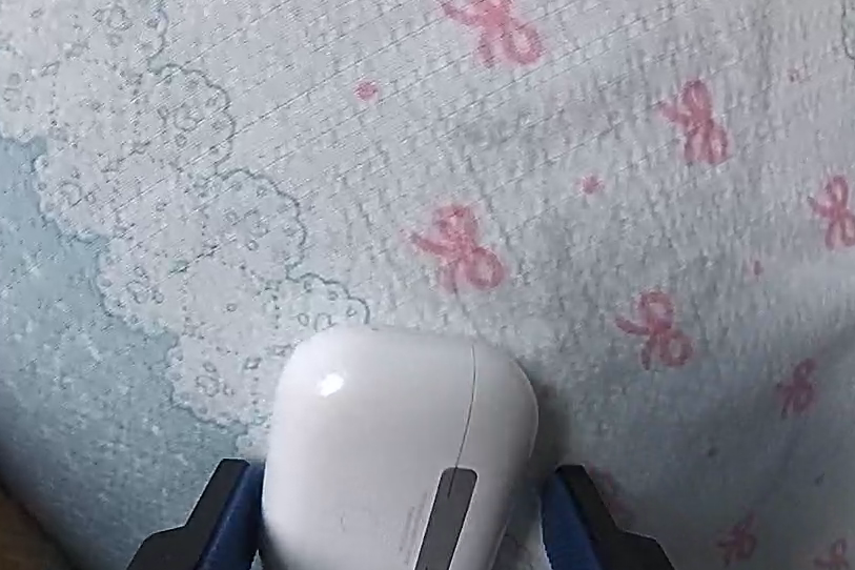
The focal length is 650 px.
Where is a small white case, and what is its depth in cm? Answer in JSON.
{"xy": [401, 441], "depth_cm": 9.5}
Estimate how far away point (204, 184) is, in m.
0.096
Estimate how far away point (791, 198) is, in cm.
10.3
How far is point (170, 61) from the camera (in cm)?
9.0
